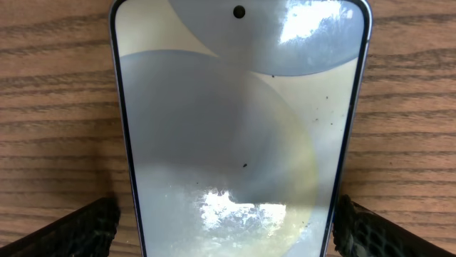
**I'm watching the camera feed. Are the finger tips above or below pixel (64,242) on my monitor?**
Above.

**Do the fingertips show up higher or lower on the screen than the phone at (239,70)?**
Lower.

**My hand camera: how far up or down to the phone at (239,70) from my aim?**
6 cm up.

